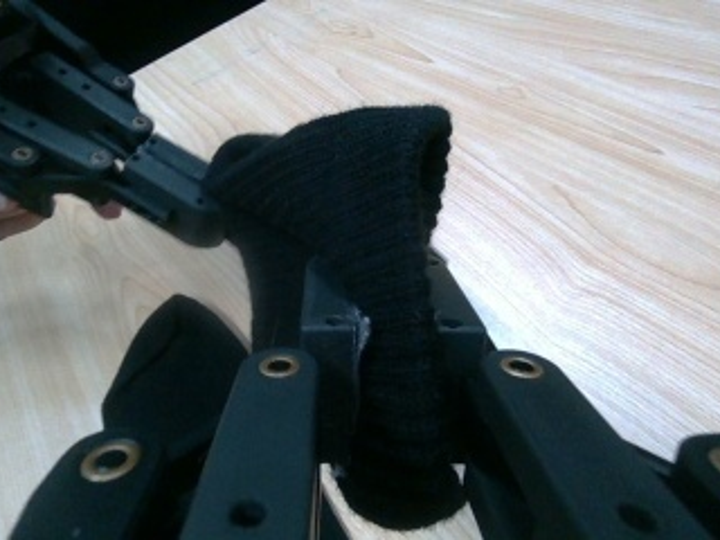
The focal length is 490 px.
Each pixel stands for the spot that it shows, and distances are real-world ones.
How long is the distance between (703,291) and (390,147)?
8.35 inches

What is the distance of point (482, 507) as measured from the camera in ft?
0.24

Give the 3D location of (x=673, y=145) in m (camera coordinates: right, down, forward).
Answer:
(0.178, -0.071, 0.292)

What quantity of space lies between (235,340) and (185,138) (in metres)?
0.21

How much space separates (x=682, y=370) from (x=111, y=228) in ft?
1.10

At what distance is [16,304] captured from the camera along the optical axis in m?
0.29

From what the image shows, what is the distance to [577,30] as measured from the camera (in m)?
0.38

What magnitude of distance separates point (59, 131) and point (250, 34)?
35.3 cm

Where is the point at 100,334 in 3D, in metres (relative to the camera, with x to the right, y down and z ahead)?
(-0.149, 0.037, 0.270)

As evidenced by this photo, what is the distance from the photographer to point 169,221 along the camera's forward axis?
0.567 ft

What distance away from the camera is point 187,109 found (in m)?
0.40

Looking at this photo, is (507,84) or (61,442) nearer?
(61,442)

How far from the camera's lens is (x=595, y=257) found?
0.829ft

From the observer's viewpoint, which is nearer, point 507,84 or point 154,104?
point 507,84

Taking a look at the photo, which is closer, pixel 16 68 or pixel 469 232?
pixel 16 68

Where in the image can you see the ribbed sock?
[365, 178]

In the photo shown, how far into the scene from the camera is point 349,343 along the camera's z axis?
7.9 centimetres

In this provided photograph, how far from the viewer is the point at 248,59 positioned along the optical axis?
1.435 feet
